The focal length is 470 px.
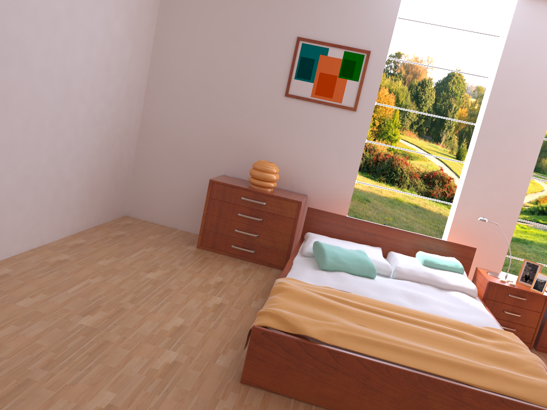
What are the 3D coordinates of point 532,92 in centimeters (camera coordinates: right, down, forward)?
(212, -92, 387)

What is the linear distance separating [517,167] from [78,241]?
3.62 m

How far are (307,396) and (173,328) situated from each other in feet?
2.83

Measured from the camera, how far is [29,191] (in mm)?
3137

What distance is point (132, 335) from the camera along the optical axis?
2478 mm

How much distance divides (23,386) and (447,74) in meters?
5.62

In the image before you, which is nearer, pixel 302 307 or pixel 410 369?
pixel 410 369

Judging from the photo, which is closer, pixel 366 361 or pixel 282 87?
pixel 366 361

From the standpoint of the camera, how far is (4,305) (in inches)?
98.3

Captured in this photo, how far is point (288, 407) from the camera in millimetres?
2159

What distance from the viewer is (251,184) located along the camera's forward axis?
4109 mm

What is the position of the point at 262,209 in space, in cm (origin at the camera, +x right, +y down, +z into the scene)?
(-10, 3, 399)

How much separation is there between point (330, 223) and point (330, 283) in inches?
43.5

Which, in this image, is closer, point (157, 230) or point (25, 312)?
point (25, 312)

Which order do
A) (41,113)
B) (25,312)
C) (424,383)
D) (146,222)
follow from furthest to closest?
(146,222) > (41,113) > (25,312) > (424,383)

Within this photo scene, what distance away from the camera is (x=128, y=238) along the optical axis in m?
3.98

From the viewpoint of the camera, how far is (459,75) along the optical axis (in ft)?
19.3

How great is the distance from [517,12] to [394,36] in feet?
7.30

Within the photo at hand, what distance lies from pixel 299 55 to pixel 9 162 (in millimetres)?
2457

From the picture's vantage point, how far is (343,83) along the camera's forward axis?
411 cm

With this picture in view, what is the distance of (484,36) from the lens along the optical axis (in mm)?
5749

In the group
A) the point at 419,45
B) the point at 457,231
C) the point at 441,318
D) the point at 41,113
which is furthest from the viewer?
the point at 419,45

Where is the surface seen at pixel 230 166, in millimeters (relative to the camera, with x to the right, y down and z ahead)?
(-400, -355, 4402)
